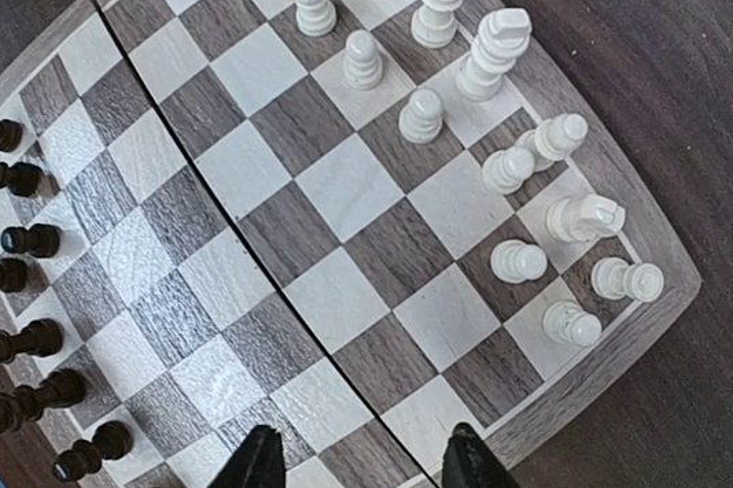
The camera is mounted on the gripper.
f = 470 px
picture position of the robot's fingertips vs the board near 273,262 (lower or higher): lower
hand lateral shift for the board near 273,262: left by 0.033 meters
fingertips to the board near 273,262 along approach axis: 0.084 meters
